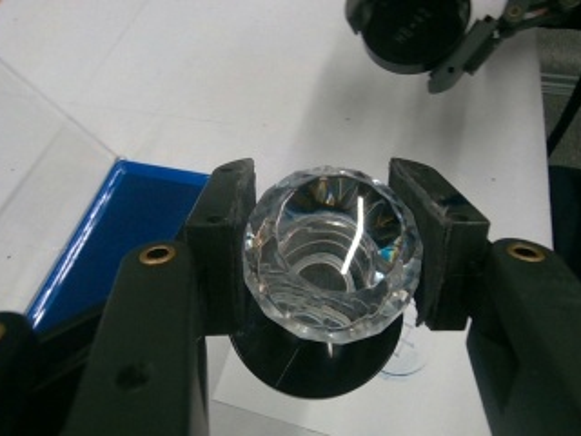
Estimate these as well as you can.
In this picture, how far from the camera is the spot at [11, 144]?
About 29.9 cm.
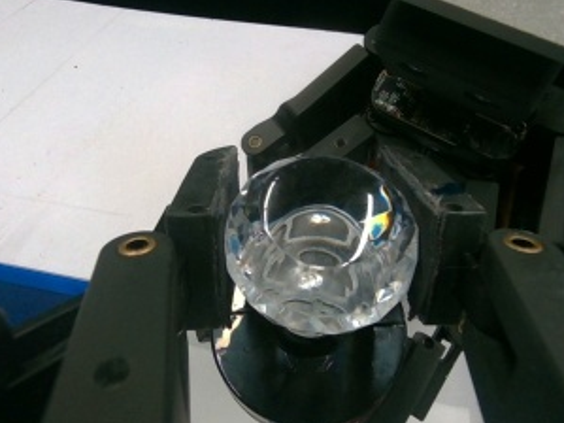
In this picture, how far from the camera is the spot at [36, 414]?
About 6.2 cm.
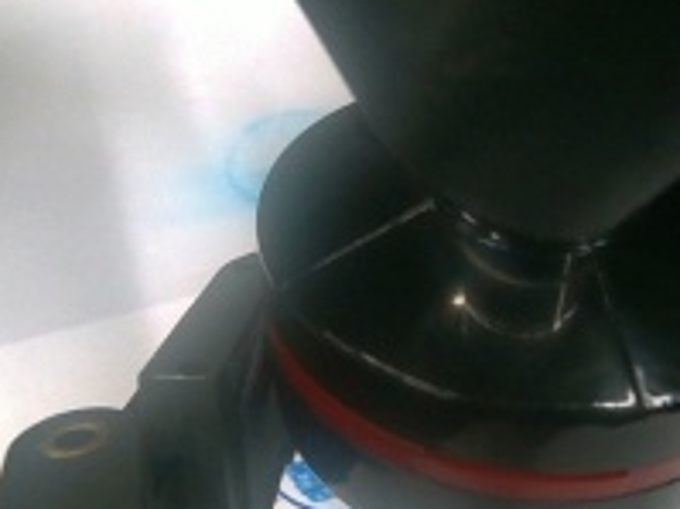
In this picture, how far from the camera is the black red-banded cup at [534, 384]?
About 6.5 cm.
